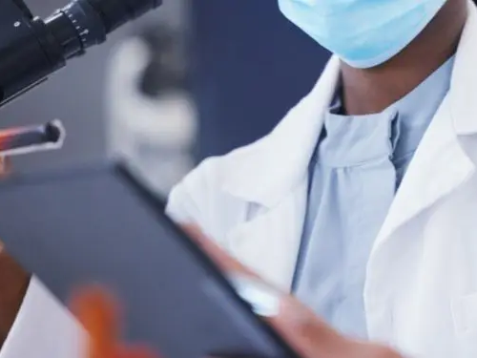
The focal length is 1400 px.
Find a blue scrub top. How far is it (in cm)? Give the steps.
Position in the image: (358, 198)
Endpoints: (315, 311), (451, 58)
Size in the image = sqrt((451 - 315)^2 + (311 - 58)^2) = 287 px
Real size: about 23.4 cm
Depth = focal length * real size / size in the image = 1400 * 23.4 / 287 = 114.1 cm
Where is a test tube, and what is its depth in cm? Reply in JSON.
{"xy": [15, 140], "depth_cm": 108.4}
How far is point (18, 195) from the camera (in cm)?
93.0
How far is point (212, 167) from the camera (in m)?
1.184
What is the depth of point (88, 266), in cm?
92.9
